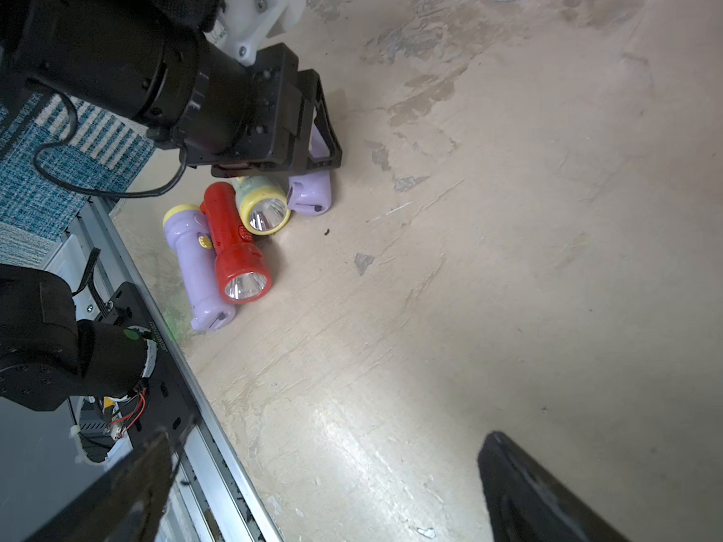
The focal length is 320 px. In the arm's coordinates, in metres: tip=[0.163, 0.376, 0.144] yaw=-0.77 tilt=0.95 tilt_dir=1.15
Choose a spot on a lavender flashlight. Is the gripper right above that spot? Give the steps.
Lavender flashlight: at (185, 221)
Going straight down, the gripper lands at: (418, 437)
Offset right in the picture ≈ -0.201 m
Offset up in the picture ≈ 0.178 m
Picture right, in the arm's axes = (cos(yaw), sin(yaw)) = (cos(-0.77), sin(-0.77)) = (0.718, -0.696)
Picture up, in the arm's axes = (-sin(yaw), cos(yaw)) = (0.696, 0.718)
Move = offset right * picture right + offset up * picture up = -0.201 * (0.718, -0.696) + 0.178 * (0.696, 0.718) = (-0.020, 0.268) m
New position = tip + move = (0.163, 0.376) + (-0.020, 0.268) = (0.143, 0.644) m
Length of the move = sqrt((-0.020)^2 + 0.268^2) = 0.269 m
Lined up (within 0.02 m)? 0.269 >= 0.02, so no
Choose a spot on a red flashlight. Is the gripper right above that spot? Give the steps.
Red flashlight: at (242, 272)
Going straight down, the gripper lands at: (418, 437)
Offset right in the picture ≈ -0.126 m
Offset up in the picture ≈ 0.116 m
Picture right, in the arm's axes = (cos(yaw), sin(yaw)) = (cos(-0.77), sin(-0.77)) = (0.718, -0.696)
Picture up, in the arm's axes = (-sin(yaw), cos(yaw)) = (0.696, 0.718)
Move = offset right * picture right + offset up * picture up = -0.126 * (0.718, -0.696) + 0.116 * (0.696, 0.718) = (-0.010, 0.171) m
New position = tip + move = (0.163, 0.376) + (-0.010, 0.171) = (0.153, 0.547) m
Length of the move = sqrt((-0.010)^2 + 0.171^2) = 0.171 m
Lined up (within 0.02 m)? 0.171 >= 0.02, so no
